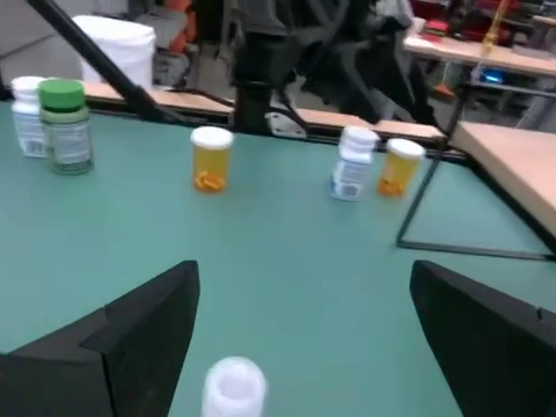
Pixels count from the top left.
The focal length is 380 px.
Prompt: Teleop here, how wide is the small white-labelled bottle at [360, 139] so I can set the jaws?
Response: 1.5in.

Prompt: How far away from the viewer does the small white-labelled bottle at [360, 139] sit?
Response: 17.0in.

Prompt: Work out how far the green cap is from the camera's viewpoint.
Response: 14.8in.

